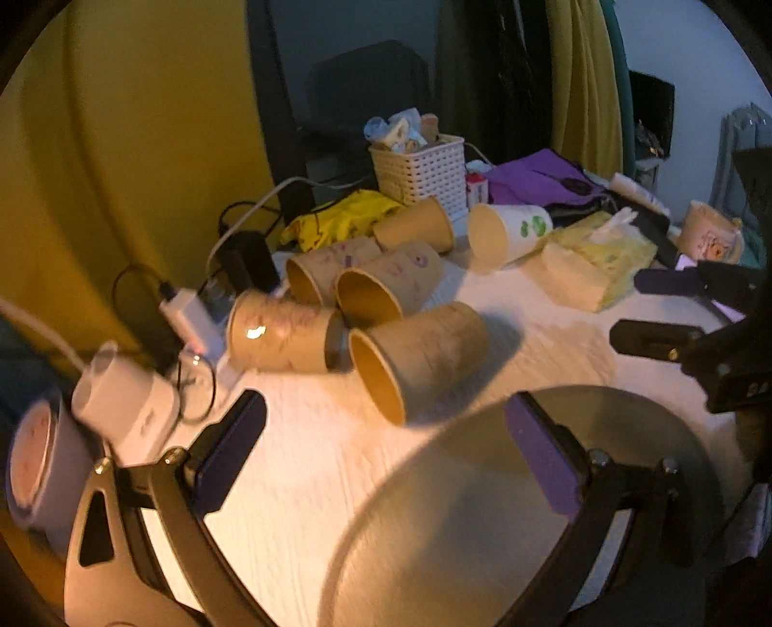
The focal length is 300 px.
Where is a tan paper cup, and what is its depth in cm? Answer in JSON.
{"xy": [411, 360], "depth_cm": 16.7}
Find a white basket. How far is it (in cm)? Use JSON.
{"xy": [408, 179], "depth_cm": 33.0}
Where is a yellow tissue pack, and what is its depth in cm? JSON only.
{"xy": [347, 218], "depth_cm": 32.0}
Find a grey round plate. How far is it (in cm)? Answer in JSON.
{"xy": [454, 536], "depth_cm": 13.6}
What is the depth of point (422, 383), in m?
0.167
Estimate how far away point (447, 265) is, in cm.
32.6
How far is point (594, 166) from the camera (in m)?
0.718
